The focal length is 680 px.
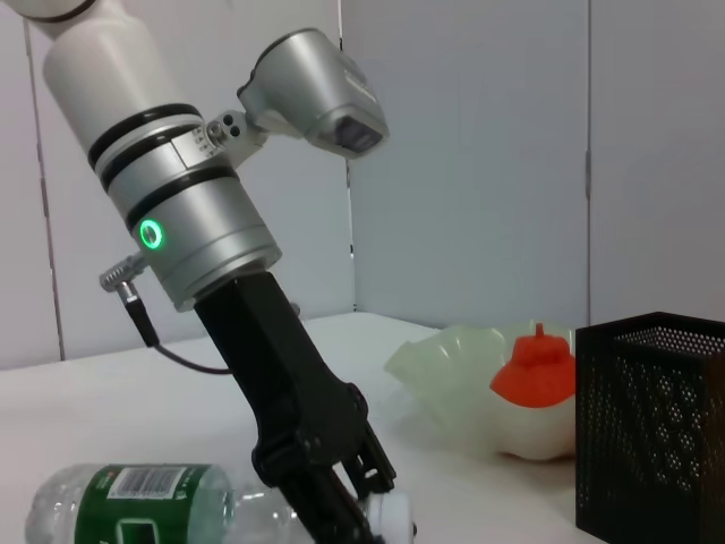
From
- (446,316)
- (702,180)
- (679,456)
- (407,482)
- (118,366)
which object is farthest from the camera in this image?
(446,316)

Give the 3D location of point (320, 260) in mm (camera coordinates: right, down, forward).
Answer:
(-73, -20, 998)

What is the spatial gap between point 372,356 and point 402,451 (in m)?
0.275

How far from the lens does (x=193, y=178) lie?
0.296 metres

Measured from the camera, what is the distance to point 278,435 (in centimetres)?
28.4

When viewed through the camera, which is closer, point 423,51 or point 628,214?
point 628,214

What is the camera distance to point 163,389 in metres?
0.675

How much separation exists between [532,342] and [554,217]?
0.287 metres

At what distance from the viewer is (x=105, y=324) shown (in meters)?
0.837

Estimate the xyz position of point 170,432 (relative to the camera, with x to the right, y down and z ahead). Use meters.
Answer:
(-0.162, 0.128, 0.558)

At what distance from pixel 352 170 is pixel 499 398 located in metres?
0.621

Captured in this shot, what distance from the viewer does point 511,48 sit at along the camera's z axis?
754 millimetres

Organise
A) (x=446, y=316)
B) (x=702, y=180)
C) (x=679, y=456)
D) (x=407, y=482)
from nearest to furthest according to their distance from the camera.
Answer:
1. (x=679, y=456)
2. (x=407, y=482)
3. (x=702, y=180)
4. (x=446, y=316)

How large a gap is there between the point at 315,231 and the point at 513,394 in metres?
0.573

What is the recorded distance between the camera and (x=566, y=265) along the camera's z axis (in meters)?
0.732

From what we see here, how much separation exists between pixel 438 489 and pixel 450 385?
137mm

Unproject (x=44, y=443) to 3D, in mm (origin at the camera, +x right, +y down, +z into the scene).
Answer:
(-257, 134, 547)

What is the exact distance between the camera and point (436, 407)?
19.24 inches

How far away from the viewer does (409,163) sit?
0.905 m

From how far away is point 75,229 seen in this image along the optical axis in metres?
0.804

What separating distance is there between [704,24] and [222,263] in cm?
50.3

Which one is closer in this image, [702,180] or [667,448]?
[667,448]

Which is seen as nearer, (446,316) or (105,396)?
(105,396)
